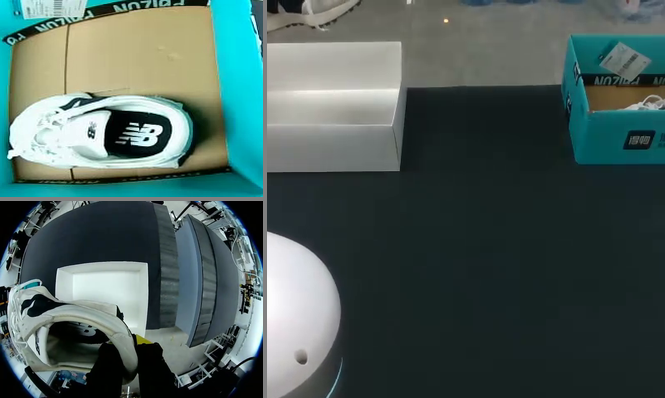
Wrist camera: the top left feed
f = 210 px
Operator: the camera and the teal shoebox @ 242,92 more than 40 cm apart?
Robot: No.
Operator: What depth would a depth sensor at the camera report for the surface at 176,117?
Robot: 21.0 cm.
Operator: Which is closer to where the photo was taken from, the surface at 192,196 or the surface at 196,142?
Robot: The surface at 192,196.
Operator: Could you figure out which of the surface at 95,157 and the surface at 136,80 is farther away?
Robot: The surface at 136,80.
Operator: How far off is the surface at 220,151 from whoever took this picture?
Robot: 28.6 cm.
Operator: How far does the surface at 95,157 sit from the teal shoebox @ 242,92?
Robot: 17.9 cm.
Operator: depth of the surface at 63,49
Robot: 37.3 cm.
